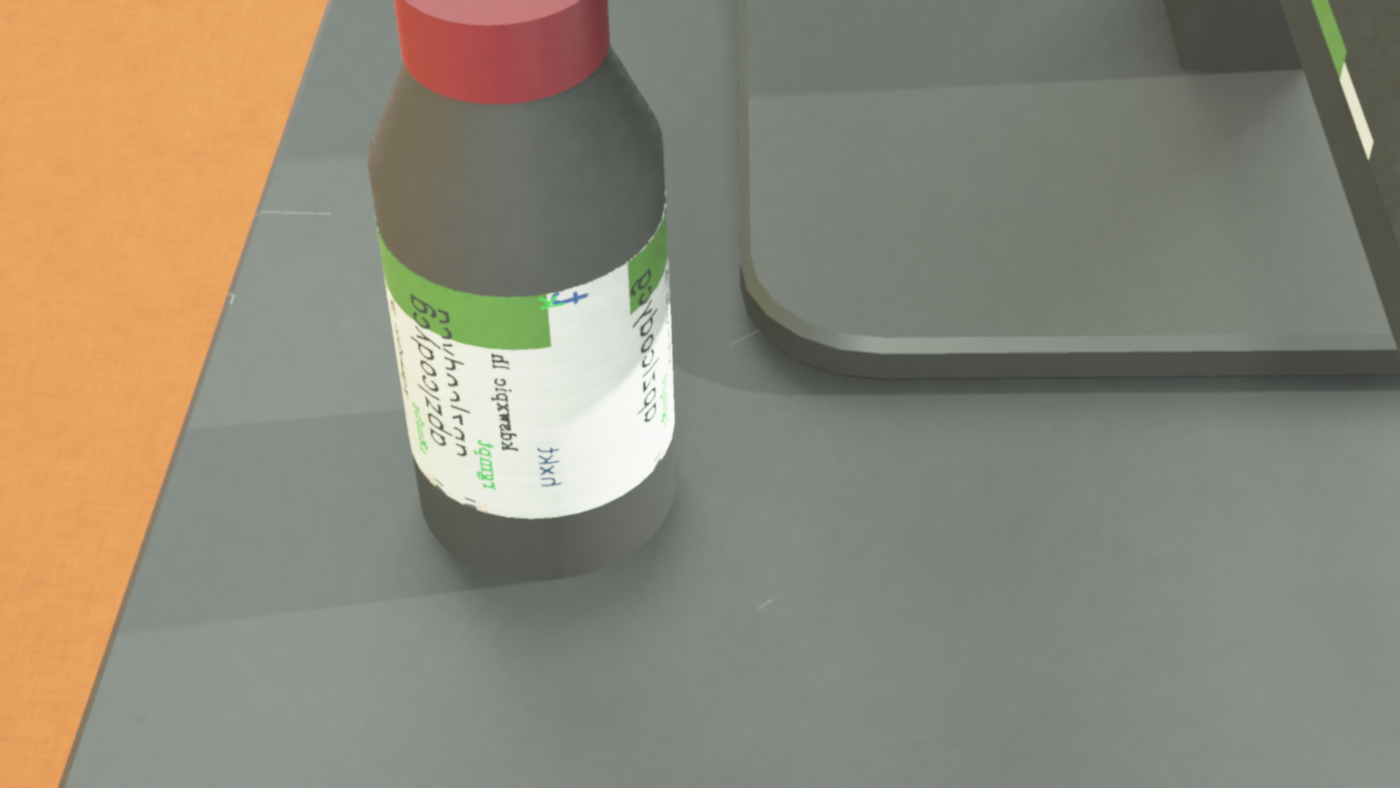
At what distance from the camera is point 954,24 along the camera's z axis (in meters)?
0.454

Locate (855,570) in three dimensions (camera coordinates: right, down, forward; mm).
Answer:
(26, 29, 357)

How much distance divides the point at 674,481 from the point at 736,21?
0.470 ft

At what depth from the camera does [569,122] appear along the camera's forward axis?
0.304 meters

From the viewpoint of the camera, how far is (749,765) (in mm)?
329

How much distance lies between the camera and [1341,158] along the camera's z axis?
29.1 cm

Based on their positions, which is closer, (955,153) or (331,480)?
(331,480)

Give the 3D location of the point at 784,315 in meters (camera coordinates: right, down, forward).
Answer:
(0.015, -0.014, 0.389)

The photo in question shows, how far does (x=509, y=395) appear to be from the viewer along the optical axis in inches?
12.90

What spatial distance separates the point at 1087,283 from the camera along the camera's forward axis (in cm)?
39.3

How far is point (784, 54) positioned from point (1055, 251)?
8.1 cm

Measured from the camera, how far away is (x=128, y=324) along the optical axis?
151.7 centimetres

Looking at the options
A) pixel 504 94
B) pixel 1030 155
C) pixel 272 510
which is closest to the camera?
pixel 504 94

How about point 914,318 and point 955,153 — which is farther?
point 955,153

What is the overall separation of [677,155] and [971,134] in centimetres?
6.0

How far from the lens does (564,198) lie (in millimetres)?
306

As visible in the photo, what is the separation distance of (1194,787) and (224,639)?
0.154 m

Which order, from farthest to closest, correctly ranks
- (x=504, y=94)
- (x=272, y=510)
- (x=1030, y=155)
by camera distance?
(x=1030, y=155) > (x=272, y=510) > (x=504, y=94)

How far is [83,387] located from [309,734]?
1.193 metres

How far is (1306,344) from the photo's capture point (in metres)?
0.382

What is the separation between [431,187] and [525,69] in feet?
0.078

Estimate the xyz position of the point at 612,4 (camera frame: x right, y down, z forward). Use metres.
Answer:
(-0.019, -0.087, 0.480)

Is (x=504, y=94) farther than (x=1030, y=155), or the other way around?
(x=1030, y=155)
